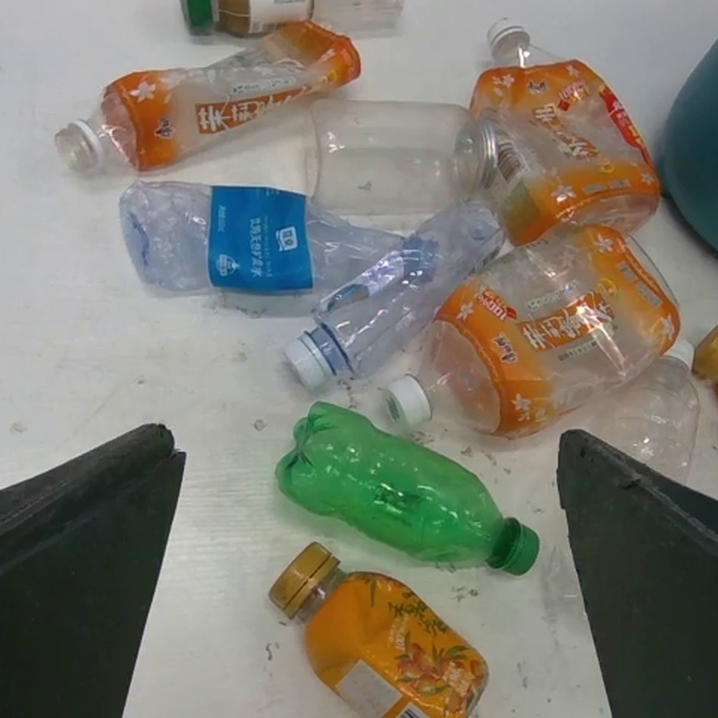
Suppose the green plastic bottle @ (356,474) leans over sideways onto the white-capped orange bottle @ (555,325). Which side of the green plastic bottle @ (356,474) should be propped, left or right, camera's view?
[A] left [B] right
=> B
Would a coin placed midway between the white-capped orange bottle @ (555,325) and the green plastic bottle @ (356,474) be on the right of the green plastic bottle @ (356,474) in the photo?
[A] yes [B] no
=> A
